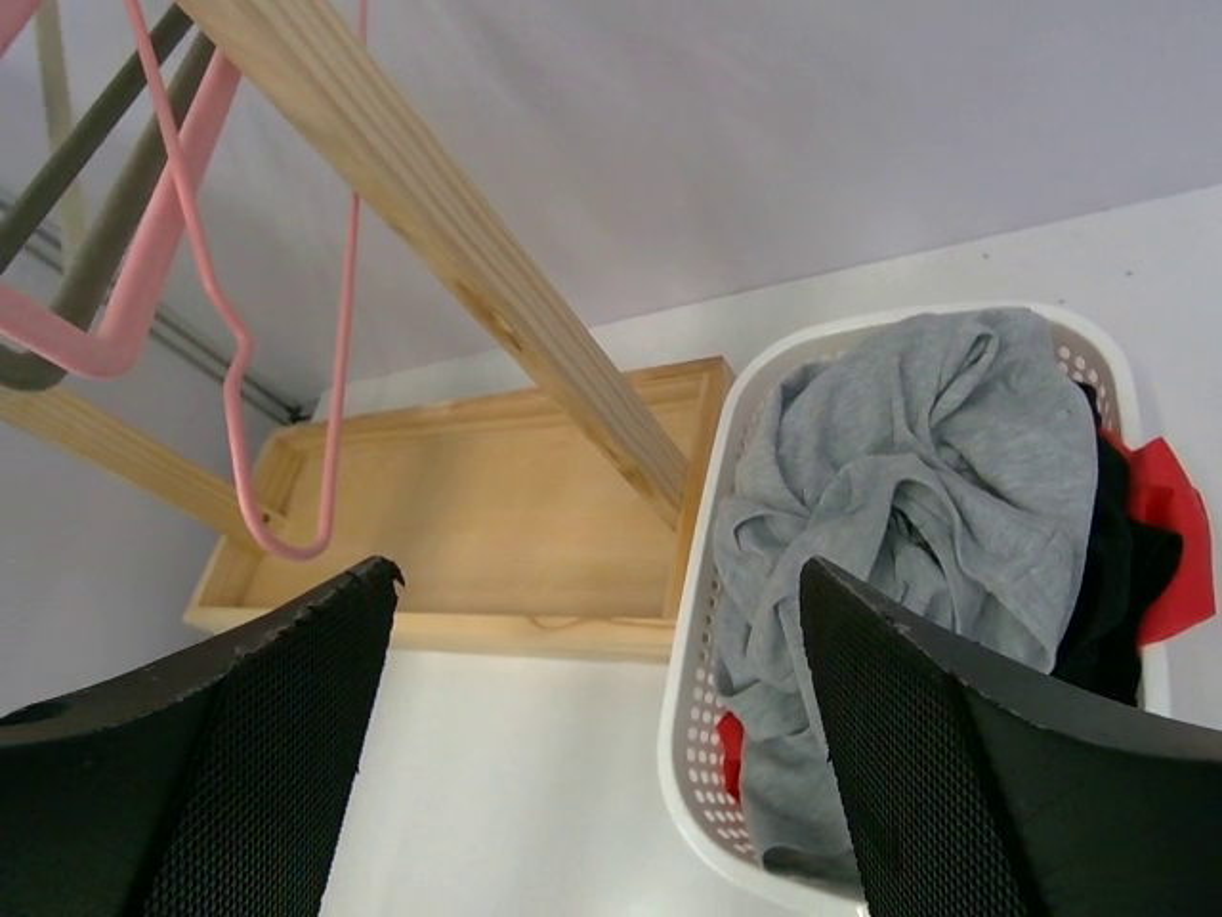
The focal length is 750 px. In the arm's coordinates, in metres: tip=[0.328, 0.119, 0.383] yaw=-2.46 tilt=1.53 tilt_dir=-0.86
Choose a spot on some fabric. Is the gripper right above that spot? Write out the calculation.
Fabric: at (923, 459)
Spot straight below the gripper: (909, 861)
Error right in the image ~ 0.066 m
Error up in the image ~ 0.137 m
Image right, in the arm's axes = (cos(yaw), sin(yaw)) = (cos(-2.46), sin(-2.46)) = (-0.777, -0.630)
Image up, in the arm's axes = (-sin(yaw), cos(yaw)) = (0.630, -0.777)
Move = error right * image right + error up * image up = 0.066 * (-0.777, -0.630) + 0.137 * (0.630, -0.777) = (0.035, -0.148) m
Goal = tip + move = (0.328, 0.119) + (0.035, -0.148) = (0.363, -0.029) m
Length of the move = sqrt(0.035**2 + (-0.148)**2) = 0.152 m
Lined up (within 0.02 m)? 0.152 >= 0.02, so no
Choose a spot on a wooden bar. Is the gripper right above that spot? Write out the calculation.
Wooden bar: at (298, 52)
Spot straight below the gripper: (909, 861)
Error right in the image ~ -0.098 m
Error up in the image ~ 0.214 m
Image right, in the arm's axes = (cos(yaw), sin(yaw)) = (cos(-2.46), sin(-2.46)) = (-0.777, -0.630)
Image up, in the arm's axes = (-sin(yaw), cos(yaw)) = (0.630, -0.777)
Move = error right * image right + error up * image up = -0.098 * (-0.777, -0.630) + 0.214 * (0.630, -0.777) = (0.211, -0.105) m
Goal = tip + move = (0.328, 0.119) + (0.211, -0.105) = (0.539, 0.014) m
Length of the move = sqrt(0.211**2 + (-0.105)**2) = 0.236 m
Lined up (within 0.02 m)? 0.236 >= 0.02, so no
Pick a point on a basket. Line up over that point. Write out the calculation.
Basket: at (701, 807)
Spot straight below the gripper: (909, 861)
Error right in the image ~ -0.094 m
Error up in the image ~ 0.024 m
Image right, in the arm's axes = (cos(yaw), sin(yaw)) = (cos(-2.46), sin(-2.46)) = (-0.777, -0.630)
Image up, in the arm's axes = (-sin(yaw), cos(yaw)) = (0.630, -0.777)
Move = error right * image right + error up * image up = -0.094 * (-0.777, -0.630) + 0.024 * (0.630, -0.777) = (0.088, 0.041) m
Goal = tip + move = (0.328, 0.119) + (0.088, 0.041) = (0.416, 0.160) m
Length of the move = sqrt(0.088**2 + 0.041**2) = 0.097 m
Lined up to begin with (within 0.02 m)? 0.097 >= 0.02, so no
